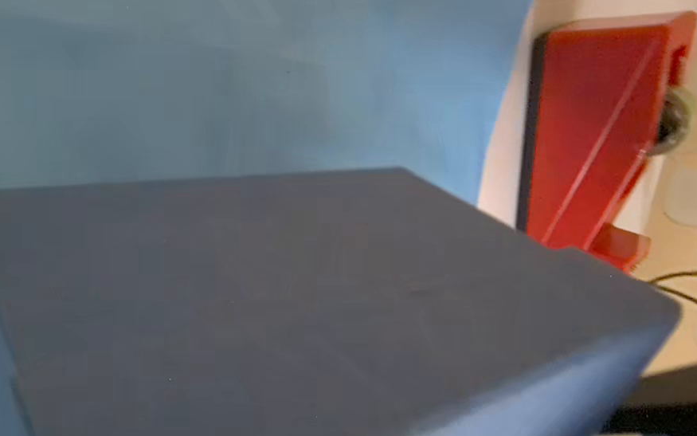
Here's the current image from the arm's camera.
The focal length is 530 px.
How far off is the red tape dispenser located at column 601, row 120 from the point at column 437, row 11 in cm? Reply in plain English.
In the real scene, the point at column 437, row 11 and the red tape dispenser located at column 601, row 120 are separated by 14.1 cm, point to point.

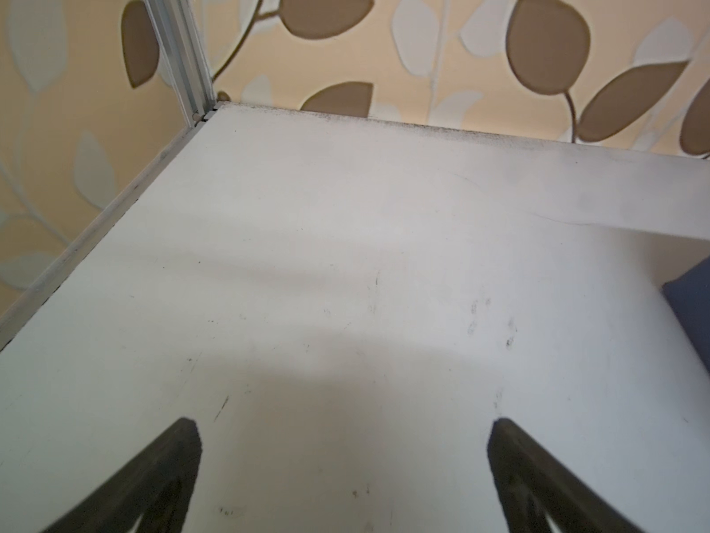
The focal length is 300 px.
How far off is the point at column 219, row 51 from the point at column 69, row 244 in cm? Reply in plain English.
In the real scene, the point at column 69, row 244 and the point at column 219, row 51 are separated by 27.9 cm, point to point.

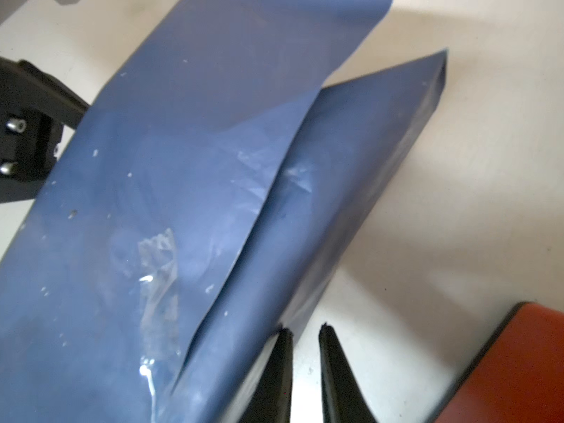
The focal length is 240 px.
How far off is the point at column 77, row 249 from the red tape dispenser located at column 545, row 366 in cm? Reply in plain English.
In the real scene, the red tape dispenser located at column 545, row 366 and the point at column 77, row 249 are separated by 19.3 cm, point to point.

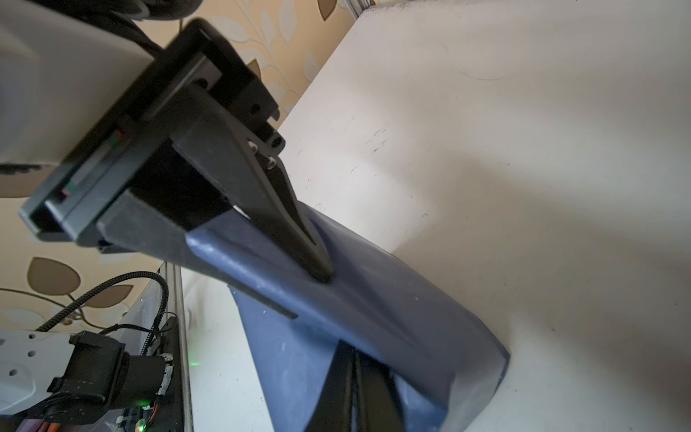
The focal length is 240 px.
How far off is the point at column 623, row 309 from the table located at column 542, row 243 in cm? Reply in plain English.
In the real scene, the table located at column 542, row 243 and the point at column 623, row 309 are separated by 5.5 cm, point to point.

